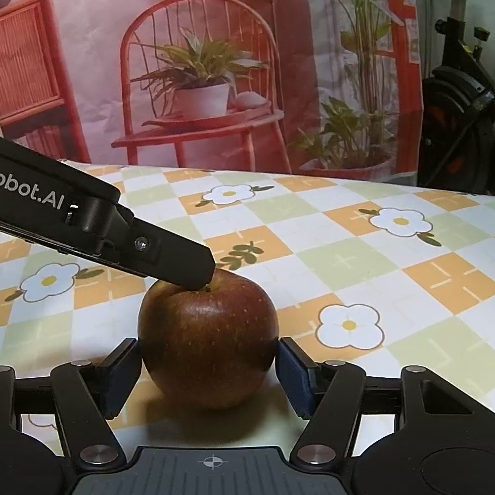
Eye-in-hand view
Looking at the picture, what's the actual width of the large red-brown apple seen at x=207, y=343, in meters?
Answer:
Around 0.051 m, I'd say.
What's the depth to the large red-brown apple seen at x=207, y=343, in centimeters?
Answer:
I'd say 11.9 cm.
